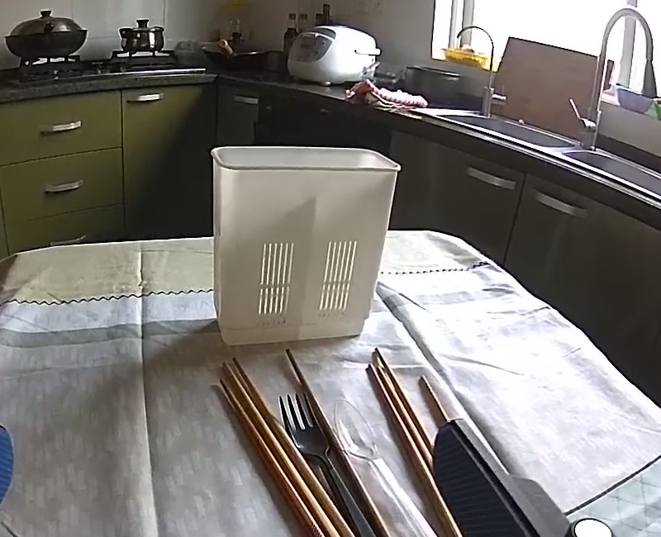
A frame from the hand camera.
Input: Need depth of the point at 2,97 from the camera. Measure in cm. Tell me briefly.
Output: That's 132.9 centimetres.
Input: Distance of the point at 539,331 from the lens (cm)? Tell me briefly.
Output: I'd say 51.3 centimetres.
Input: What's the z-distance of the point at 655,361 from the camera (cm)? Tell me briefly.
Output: Depth: 87.1 centimetres.
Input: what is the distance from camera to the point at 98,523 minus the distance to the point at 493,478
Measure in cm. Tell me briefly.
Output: The gap is 15.2 centimetres.
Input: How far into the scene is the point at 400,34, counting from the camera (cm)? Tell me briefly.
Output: 183.6 centimetres, roughly.
